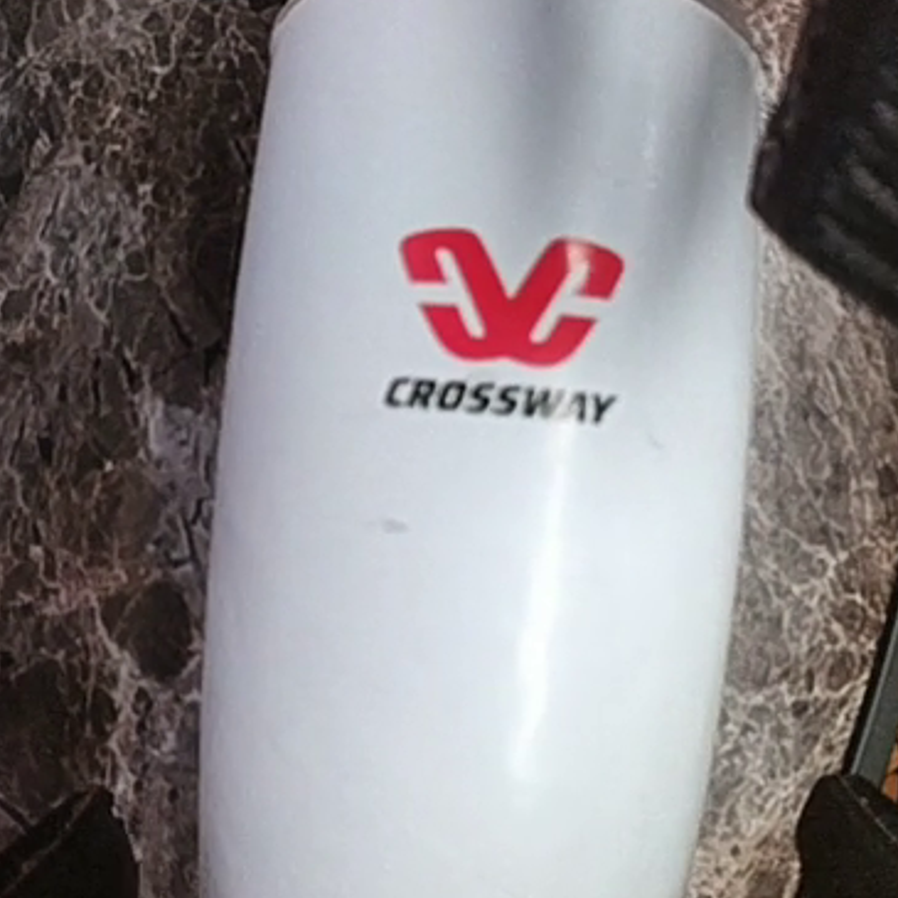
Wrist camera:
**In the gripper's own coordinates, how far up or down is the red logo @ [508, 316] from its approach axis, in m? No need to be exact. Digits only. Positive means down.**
-0.06

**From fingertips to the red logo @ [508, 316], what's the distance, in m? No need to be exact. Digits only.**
0.06

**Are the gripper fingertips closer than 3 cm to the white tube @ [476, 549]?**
No

